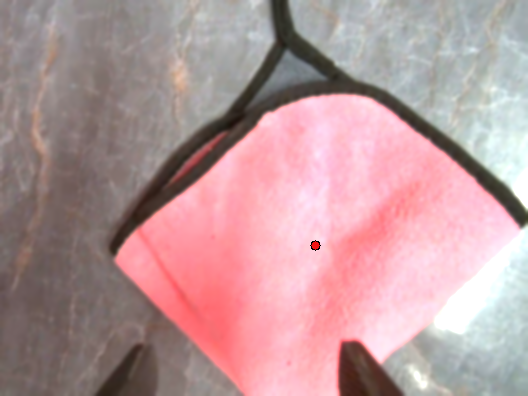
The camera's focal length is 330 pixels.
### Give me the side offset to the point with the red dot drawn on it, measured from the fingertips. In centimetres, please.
right by 3.7 centimetres

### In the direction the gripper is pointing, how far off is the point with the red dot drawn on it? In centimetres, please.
8.2 centimetres

